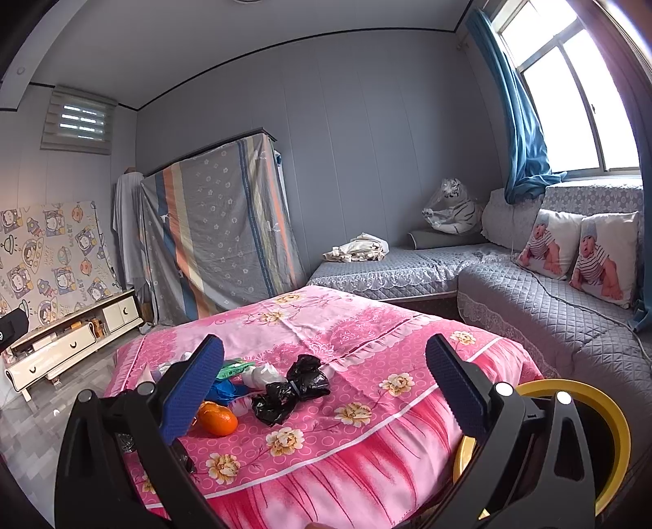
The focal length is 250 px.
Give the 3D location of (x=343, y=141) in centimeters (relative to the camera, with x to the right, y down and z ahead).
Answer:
(17.0, -119.9, 224.3)

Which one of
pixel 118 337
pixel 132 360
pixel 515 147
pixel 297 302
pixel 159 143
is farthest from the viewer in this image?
pixel 159 143

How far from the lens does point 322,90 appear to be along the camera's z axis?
7.057 feet

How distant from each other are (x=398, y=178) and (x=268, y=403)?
2.331 metres

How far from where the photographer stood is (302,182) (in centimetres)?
236.2

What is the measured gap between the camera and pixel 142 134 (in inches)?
96.12

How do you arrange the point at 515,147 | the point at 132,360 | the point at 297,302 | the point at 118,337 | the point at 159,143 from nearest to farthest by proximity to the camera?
the point at 132,360 → the point at 297,302 → the point at 515,147 → the point at 118,337 → the point at 159,143

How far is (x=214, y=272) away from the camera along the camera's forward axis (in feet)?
6.827

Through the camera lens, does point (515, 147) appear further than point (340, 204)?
No

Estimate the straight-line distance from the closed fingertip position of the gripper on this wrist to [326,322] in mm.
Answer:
472

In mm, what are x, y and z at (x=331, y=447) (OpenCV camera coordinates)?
(7, 201, 222)

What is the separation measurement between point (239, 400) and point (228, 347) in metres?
0.221

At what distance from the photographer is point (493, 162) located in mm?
2049

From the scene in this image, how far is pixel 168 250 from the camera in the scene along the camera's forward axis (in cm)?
210.7

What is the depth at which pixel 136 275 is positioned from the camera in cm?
224.8

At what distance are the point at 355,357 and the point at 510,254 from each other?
1559 millimetres

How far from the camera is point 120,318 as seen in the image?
6.483 ft

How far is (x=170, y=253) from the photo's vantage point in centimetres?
211.1

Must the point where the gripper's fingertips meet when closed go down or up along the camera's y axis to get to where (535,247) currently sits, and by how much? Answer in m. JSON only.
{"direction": "up", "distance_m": 0.128}

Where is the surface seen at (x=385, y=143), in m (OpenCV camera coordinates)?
(0.579, -1.181, 2.199)

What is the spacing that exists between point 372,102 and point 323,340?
8.080 ft

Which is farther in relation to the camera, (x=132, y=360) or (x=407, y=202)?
(x=407, y=202)

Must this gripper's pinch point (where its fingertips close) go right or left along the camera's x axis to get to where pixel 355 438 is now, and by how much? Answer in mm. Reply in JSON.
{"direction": "right", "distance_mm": 32}

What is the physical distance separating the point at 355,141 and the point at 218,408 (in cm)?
243.9

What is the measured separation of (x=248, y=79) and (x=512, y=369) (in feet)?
10.543

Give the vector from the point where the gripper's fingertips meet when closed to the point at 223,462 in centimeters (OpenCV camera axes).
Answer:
(-11.7, 18.8, 6.9)

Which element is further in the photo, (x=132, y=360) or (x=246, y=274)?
(x=246, y=274)
